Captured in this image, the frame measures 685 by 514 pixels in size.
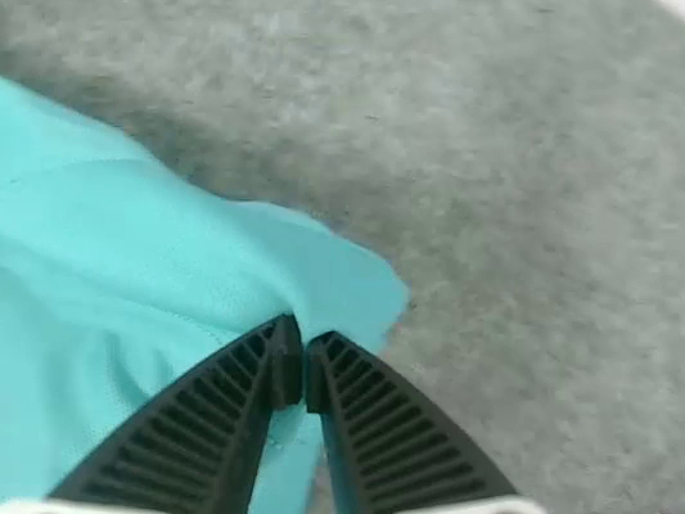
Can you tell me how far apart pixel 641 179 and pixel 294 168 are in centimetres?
17.6

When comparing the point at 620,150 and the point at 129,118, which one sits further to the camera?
the point at 620,150

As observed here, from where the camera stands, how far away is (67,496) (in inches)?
3.13

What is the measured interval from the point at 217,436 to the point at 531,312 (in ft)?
0.695

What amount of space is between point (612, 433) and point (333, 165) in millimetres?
189

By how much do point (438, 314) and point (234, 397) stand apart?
6.63 inches

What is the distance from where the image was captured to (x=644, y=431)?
29.3cm

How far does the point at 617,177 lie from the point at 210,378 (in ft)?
0.811

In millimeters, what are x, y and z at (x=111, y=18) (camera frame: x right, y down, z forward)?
(-91, -94, 226)

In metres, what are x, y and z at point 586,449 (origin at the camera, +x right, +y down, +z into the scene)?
(0.118, 0.093, 0.284)

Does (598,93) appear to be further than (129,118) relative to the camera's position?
Yes

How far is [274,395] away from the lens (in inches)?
4.72

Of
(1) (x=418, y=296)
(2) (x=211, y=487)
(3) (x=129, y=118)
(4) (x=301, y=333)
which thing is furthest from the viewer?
(1) (x=418, y=296)

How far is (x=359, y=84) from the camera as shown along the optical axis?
252mm

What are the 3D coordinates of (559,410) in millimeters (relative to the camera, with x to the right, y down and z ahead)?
(104, 73, 280)

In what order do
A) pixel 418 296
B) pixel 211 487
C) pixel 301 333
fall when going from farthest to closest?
pixel 418 296, pixel 301 333, pixel 211 487

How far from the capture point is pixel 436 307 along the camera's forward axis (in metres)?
0.263

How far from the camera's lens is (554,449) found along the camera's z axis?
279 mm

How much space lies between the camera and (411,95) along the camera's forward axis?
25.8 cm

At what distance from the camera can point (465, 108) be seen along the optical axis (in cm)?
26.5

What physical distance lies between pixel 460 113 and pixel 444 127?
1.1 centimetres

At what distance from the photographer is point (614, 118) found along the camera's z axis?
0.937ft

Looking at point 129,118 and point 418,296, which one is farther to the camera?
point 418,296
